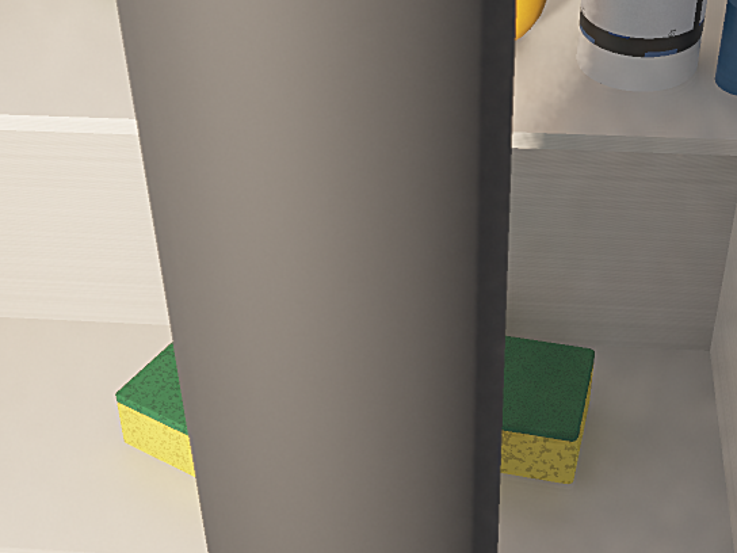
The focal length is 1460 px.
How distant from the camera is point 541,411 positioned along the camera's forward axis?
29.02 inches

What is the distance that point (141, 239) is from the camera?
814mm

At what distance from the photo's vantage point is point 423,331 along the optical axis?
0.960ft

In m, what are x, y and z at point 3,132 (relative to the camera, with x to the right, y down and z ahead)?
(-0.194, -0.077, 0.776)

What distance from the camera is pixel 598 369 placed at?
2.678ft

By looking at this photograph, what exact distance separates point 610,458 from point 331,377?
0.49 metres

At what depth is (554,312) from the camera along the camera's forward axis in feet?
2.69

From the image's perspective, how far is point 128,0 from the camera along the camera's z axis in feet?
0.87

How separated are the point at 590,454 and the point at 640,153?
0.520 ft

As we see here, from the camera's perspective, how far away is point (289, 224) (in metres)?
0.27

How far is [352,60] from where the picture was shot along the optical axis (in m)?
0.25

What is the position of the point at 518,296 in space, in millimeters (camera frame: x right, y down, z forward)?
(83, 11, 814)

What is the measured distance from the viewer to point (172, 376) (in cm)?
76.4

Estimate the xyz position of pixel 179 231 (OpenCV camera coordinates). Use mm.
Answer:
(-37, -9, 287)

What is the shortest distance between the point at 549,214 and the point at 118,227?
23.7cm

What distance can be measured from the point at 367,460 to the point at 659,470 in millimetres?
474
